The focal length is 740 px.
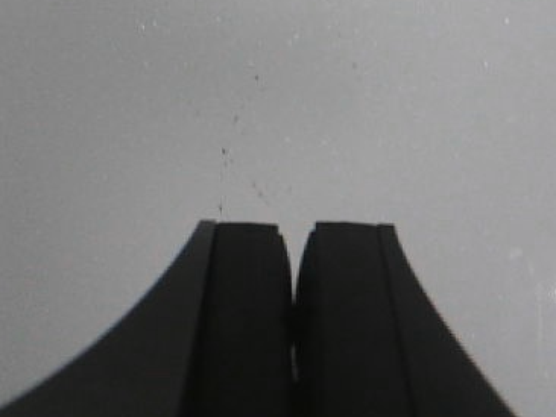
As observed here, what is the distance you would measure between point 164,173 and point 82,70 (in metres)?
0.050

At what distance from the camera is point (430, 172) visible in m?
0.246

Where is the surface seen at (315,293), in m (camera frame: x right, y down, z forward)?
(0.005, 0.011, 0.097)

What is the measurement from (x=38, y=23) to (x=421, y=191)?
15.4cm

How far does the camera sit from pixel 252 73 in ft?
0.845

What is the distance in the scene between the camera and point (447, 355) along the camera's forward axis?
0.278 feet

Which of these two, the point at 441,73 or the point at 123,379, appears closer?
the point at 123,379

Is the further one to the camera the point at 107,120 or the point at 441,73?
the point at 107,120

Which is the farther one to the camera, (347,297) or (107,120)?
(107,120)

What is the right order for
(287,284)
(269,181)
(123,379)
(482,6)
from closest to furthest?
(123,379), (287,284), (482,6), (269,181)

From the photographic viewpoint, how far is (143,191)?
0.894ft

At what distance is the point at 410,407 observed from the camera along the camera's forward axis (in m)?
0.077

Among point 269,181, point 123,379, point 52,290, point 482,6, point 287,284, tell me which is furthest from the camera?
point 52,290

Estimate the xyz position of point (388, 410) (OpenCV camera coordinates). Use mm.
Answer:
(11, 20, 76)

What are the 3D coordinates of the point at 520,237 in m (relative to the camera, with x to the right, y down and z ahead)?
(0.078, 0.009, 0.241)

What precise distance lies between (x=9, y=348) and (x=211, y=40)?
0.139 m

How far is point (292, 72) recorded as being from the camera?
0.254 metres

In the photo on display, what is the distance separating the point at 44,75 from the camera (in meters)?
0.278

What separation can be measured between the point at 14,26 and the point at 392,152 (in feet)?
0.493

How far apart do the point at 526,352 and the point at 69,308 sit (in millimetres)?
162

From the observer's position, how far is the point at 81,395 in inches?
2.92

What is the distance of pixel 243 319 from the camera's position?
0.299 ft

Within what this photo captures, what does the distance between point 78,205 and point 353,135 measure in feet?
0.348
